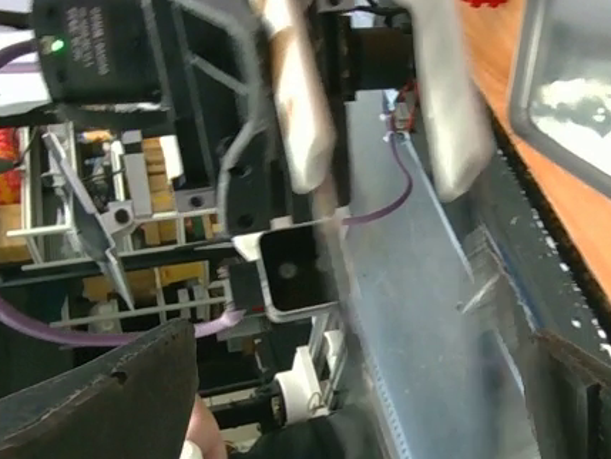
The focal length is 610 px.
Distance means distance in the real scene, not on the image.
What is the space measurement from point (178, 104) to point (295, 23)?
90 millimetres

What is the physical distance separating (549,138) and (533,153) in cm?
2.6

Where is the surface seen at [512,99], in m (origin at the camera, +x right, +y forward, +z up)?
(0.161, 0.464, 0.101)

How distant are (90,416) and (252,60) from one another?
4.45 inches

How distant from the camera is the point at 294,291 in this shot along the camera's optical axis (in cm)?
29.4

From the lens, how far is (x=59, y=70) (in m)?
0.301

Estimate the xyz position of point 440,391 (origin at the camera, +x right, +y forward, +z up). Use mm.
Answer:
(157, 686, -187)

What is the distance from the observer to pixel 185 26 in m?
0.224

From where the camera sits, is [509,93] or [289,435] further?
[289,435]

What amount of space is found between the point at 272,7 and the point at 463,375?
20.71 inches

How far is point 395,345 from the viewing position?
814 mm

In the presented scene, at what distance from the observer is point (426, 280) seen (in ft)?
2.259

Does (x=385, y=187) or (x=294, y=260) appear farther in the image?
(x=385, y=187)

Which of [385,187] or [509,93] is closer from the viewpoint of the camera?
[509,93]

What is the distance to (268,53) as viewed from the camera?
0.177 m

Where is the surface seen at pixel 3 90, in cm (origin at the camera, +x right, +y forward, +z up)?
(-20.7, 45.7, 9.5)

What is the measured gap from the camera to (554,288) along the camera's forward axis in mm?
454

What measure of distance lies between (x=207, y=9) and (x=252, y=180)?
6.7 cm

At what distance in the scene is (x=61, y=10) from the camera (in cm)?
29.8

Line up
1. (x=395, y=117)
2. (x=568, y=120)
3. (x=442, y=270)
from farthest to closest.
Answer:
(x=395, y=117)
(x=442, y=270)
(x=568, y=120)

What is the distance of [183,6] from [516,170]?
0.351 meters

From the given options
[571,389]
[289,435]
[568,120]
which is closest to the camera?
[571,389]

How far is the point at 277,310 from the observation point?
0.954 feet
